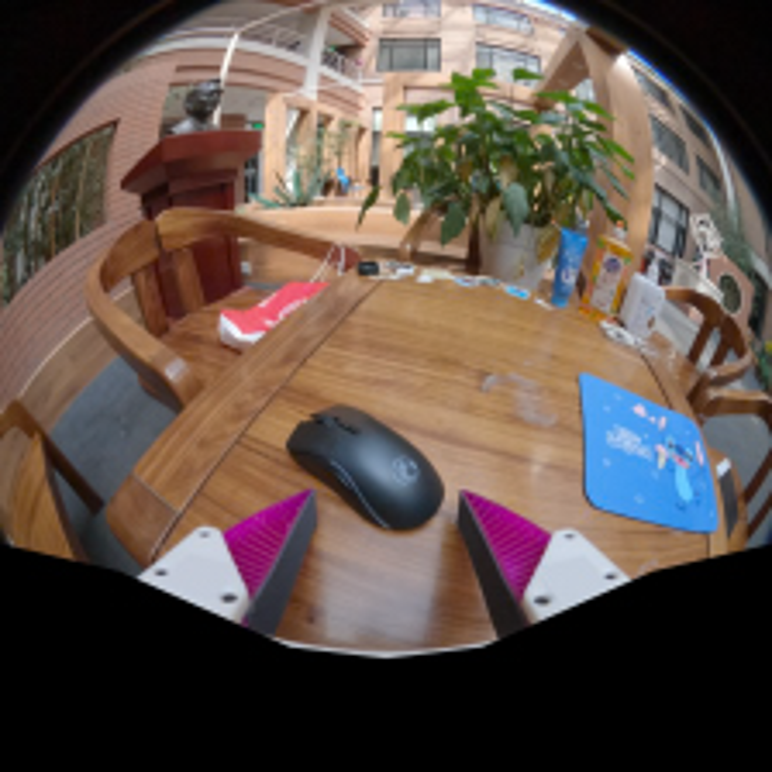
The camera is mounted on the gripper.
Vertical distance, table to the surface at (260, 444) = 0.0 centimetres
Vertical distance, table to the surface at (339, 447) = 3.4 centimetres
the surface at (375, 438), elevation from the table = 3.8 centimetres
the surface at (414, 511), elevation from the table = 1.7 centimetres
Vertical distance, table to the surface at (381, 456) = 3.5 centimetres
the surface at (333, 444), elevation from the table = 3.3 centimetres
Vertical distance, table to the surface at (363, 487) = 2.6 centimetres
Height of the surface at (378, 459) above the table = 3.5 centimetres
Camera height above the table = 19.3 centimetres
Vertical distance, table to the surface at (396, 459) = 3.4 centimetres
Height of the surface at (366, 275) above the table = 0.0 centimetres
